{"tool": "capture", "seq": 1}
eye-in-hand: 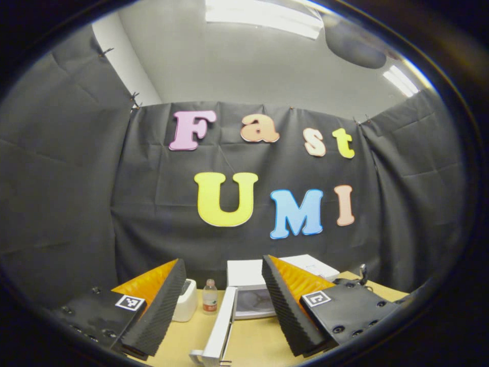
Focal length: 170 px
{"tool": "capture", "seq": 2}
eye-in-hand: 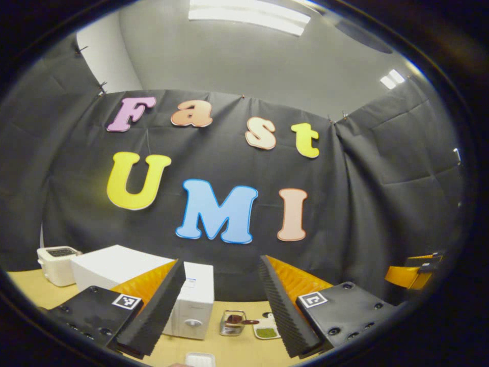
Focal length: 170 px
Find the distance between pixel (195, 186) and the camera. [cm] 74.0 centimeters
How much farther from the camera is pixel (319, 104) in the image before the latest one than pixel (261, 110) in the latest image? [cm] 124.4 centimeters
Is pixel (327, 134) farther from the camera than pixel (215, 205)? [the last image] Yes
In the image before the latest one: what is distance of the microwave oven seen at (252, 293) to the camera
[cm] 60.8 centimeters
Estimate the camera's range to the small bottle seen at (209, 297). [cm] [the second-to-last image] 47.4 centimeters
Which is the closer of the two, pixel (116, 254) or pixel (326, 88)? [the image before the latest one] Pixel (116, 254)
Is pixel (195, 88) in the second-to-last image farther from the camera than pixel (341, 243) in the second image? Yes
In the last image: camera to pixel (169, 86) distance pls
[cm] 206.7 centimeters
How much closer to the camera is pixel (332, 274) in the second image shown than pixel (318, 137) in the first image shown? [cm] 47.9 centimeters
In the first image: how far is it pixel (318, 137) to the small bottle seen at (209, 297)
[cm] 131.4 centimeters
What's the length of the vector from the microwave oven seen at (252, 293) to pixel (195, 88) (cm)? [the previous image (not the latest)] 292.7 centimeters
